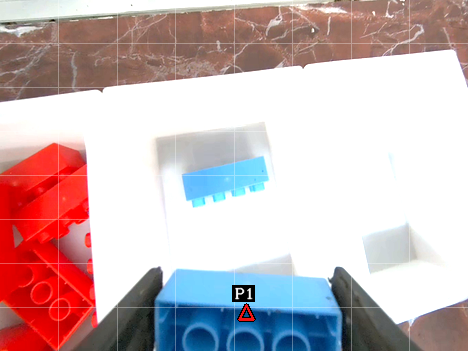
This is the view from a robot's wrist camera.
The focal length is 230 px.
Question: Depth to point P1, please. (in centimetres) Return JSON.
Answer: {"value_cm": 7.3}

